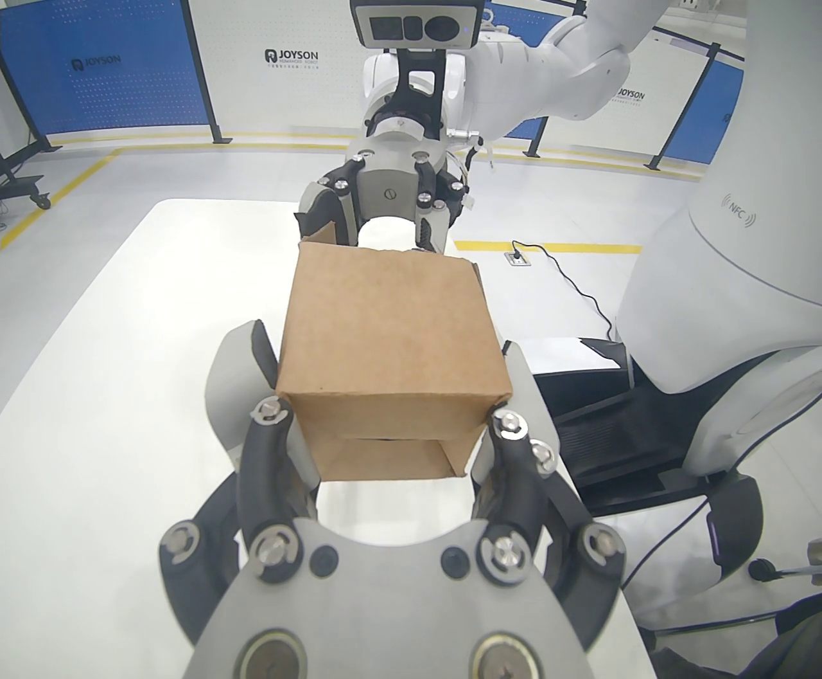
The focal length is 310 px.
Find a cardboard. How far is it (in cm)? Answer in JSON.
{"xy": [392, 378], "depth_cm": 9.1}
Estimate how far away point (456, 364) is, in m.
0.096
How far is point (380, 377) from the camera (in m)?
0.091
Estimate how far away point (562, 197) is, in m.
2.405
